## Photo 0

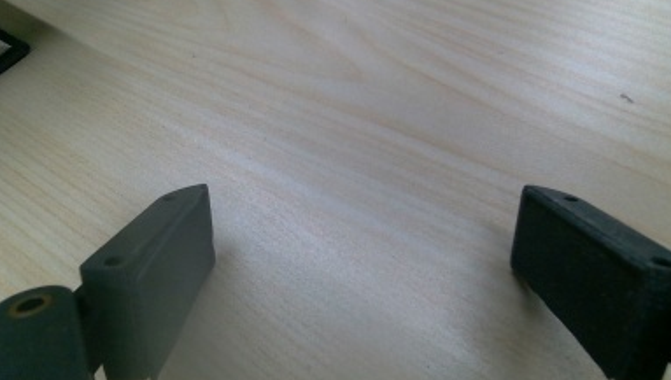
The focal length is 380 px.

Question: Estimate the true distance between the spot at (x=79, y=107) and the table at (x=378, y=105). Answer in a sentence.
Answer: The Euclidean distance from the spot at (x=79, y=107) to the table at (x=378, y=105) measures 102 millimetres.

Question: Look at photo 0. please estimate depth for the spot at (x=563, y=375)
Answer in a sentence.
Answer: The camera sees the spot at (x=563, y=375) at a depth of 92 millimetres.

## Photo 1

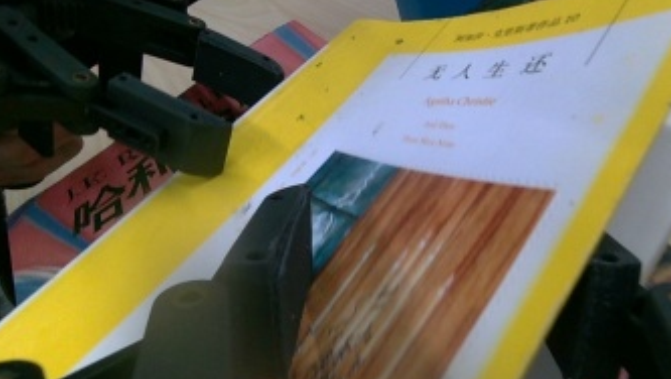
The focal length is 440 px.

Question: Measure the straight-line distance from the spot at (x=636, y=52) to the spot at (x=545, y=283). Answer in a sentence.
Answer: The estimated distance from the spot at (x=545, y=283) to the spot at (x=636, y=52) is 58 millimetres.

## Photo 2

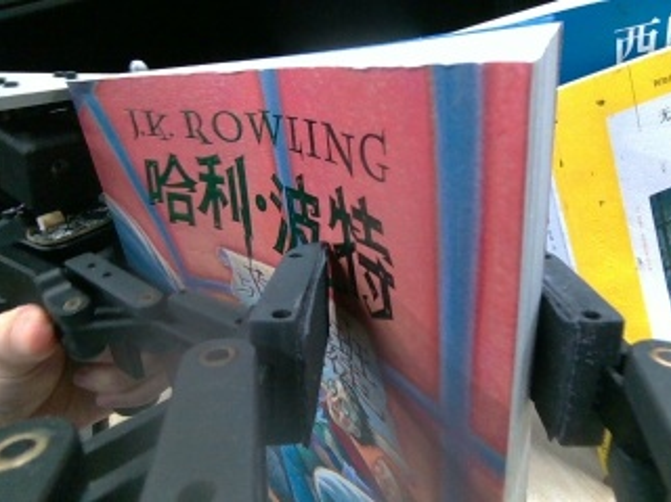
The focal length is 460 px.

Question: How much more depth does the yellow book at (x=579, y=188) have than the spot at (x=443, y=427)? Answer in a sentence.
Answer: Compared with the spot at (x=443, y=427), the yellow book at (x=579, y=188) is farther from the lens by 120 millimetres.

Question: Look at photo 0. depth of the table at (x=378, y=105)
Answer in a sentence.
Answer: From where the picture was taken, the table at (x=378, y=105) is about 129 millimetres away.

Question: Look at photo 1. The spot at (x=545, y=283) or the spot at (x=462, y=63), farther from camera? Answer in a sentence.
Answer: Of the spot at (x=545, y=283) and the spot at (x=462, y=63), the camera is farther from the spot at (x=462, y=63).

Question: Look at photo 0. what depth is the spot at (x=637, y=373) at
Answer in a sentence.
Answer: The camera sees the spot at (x=637, y=373) at a depth of 64 millimetres.

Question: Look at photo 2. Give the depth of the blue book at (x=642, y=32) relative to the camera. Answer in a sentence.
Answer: From the lens, the blue book at (x=642, y=32) is about 245 millimetres away.

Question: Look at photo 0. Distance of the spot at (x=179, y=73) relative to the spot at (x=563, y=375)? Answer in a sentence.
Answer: The Euclidean distance from the spot at (x=563, y=375) to the spot at (x=179, y=73) measures 146 millimetres.

